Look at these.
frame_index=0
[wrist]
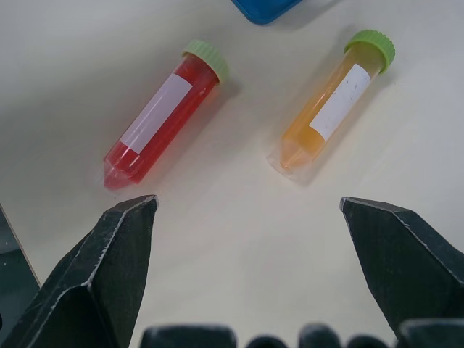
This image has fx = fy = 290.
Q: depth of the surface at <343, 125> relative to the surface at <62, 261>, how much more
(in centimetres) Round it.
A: The surface at <343, 125> sits 16 cm further back.
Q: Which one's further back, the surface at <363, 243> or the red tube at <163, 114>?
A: The red tube at <163, 114>, I'd say.
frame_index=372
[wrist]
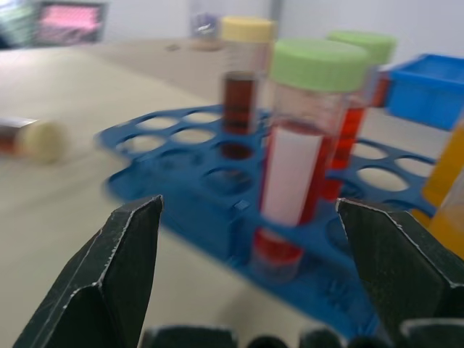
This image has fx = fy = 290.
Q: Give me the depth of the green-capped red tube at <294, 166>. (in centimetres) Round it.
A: Somewhere near 11 cm.
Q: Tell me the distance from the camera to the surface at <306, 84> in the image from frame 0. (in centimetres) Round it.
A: Roughly 22 cm.
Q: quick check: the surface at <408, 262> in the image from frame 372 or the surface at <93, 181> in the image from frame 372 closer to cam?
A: Should be the surface at <408, 262> in the image from frame 372.
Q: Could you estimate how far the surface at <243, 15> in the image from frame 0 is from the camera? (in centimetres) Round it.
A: Close to 23 cm.
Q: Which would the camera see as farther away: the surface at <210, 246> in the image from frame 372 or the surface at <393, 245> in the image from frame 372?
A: I think the surface at <210, 246> in the image from frame 372.
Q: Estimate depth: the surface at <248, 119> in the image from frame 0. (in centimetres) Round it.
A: 21 cm from the camera.
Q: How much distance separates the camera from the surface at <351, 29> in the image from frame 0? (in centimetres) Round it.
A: 23 cm or so.
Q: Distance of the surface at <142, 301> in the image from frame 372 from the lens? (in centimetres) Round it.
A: About 8 cm.
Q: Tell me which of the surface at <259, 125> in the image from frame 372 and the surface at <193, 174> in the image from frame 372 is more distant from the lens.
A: It would be the surface at <259, 125> in the image from frame 372.
